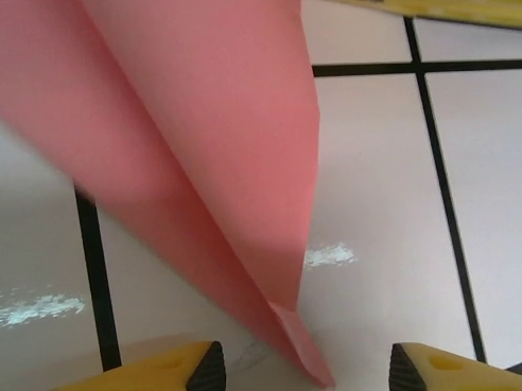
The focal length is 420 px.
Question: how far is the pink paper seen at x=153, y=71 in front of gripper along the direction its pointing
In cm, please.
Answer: 3.4 cm.

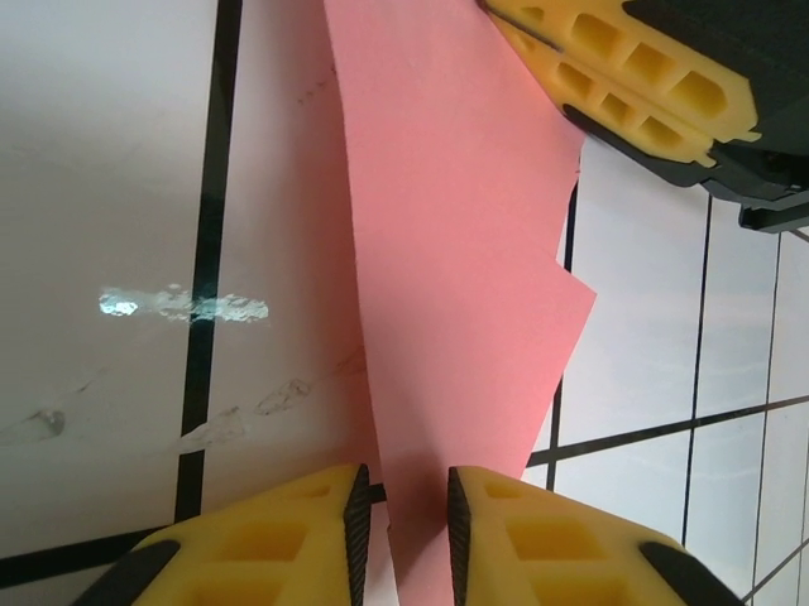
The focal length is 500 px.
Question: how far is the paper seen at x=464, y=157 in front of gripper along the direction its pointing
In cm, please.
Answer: 4.8 cm.

